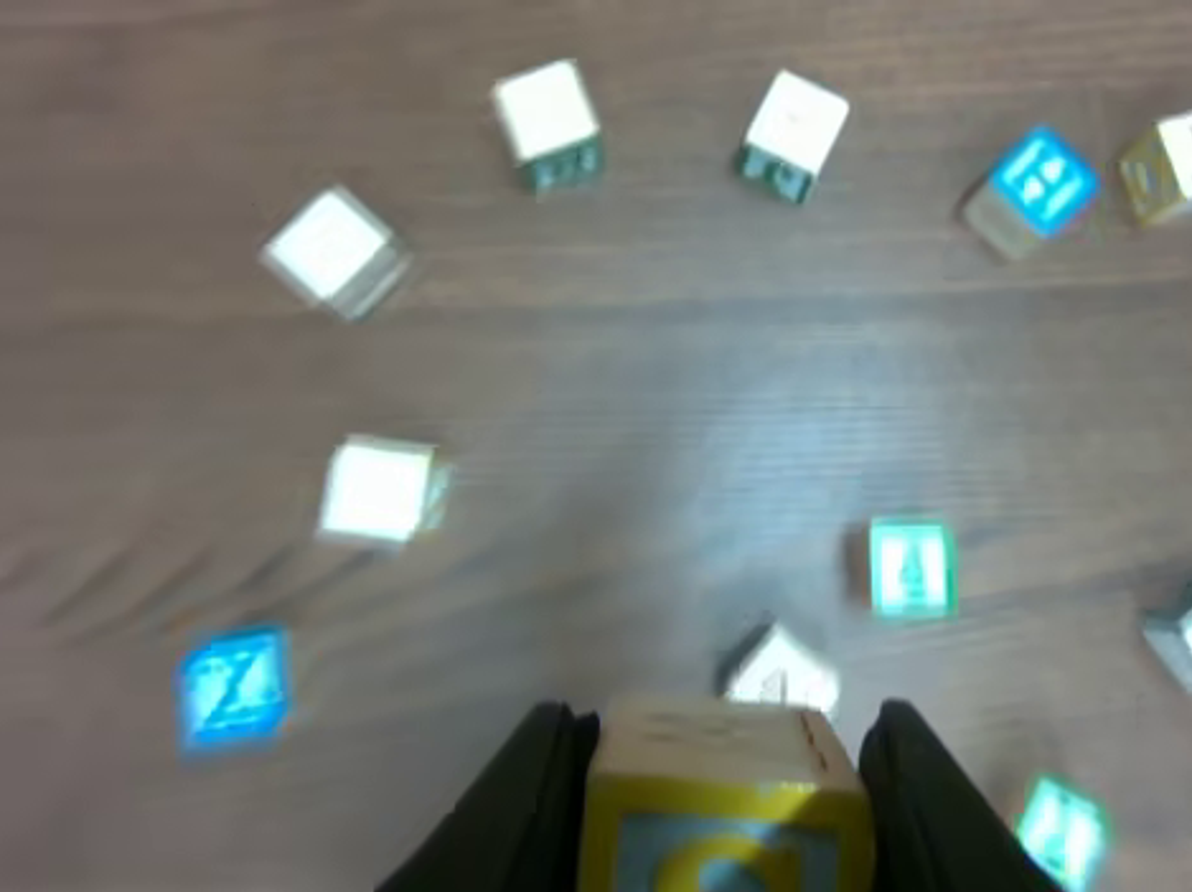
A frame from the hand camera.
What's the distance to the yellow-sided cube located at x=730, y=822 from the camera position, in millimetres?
76 millimetres
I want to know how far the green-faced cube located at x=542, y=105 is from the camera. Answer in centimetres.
29.8 centimetres
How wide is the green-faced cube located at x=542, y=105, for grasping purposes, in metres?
0.031 metres
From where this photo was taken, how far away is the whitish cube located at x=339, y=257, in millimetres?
289 millimetres
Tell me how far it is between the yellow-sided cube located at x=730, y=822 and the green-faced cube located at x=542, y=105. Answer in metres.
0.281 metres
